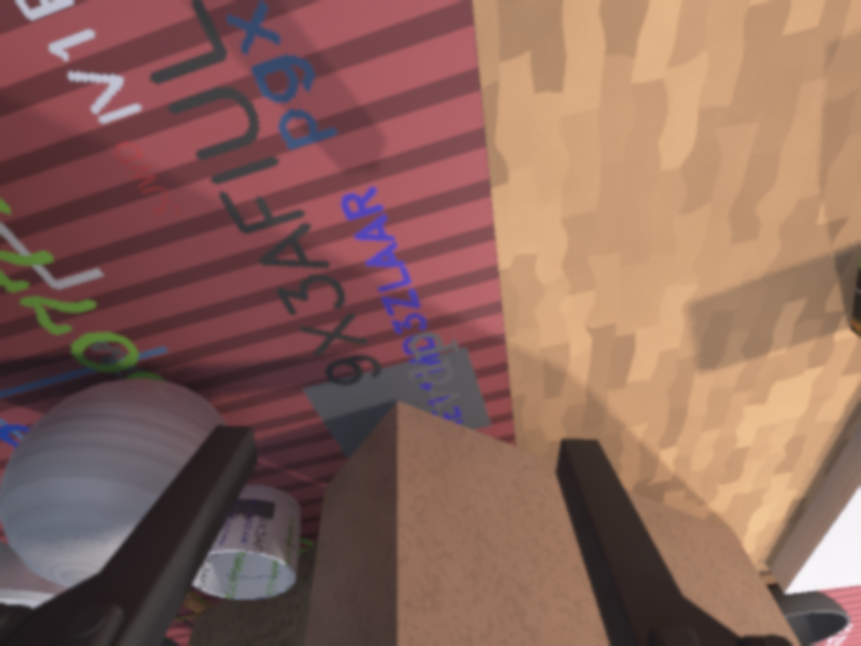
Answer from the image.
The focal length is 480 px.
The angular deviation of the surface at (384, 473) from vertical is 0°.
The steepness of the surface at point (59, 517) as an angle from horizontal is 36°.
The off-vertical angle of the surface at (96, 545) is 66°.
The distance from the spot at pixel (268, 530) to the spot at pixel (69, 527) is 0.091 m.
